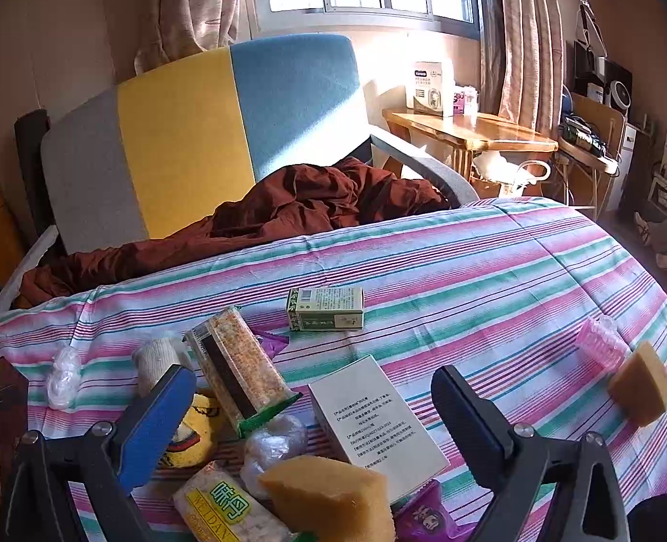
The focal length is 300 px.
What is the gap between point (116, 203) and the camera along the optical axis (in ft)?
2.428

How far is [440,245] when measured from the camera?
383mm

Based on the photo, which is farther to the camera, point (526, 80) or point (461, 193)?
point (526, 80)

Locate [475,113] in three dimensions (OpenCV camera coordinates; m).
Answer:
(0.651, -0.708, 1.085)

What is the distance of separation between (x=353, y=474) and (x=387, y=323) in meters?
0.181

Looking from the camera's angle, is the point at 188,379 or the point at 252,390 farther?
the point at 252,390

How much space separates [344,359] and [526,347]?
18.8cm

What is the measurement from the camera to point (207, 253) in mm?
401

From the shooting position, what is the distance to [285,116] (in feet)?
2.557

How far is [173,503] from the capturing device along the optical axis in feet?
0.453

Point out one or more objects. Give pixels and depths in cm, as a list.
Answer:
- crowded sponge [333, 497]: 11.0 cm

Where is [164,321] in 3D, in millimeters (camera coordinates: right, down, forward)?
(-198, 59, 302)

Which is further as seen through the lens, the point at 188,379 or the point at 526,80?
the point at 526,80

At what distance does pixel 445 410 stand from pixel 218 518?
0.149 metres

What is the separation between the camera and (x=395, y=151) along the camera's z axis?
75.8cm

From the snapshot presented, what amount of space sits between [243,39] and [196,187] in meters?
0.612

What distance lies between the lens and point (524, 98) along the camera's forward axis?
3.404 ft

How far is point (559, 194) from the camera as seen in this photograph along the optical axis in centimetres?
98.6
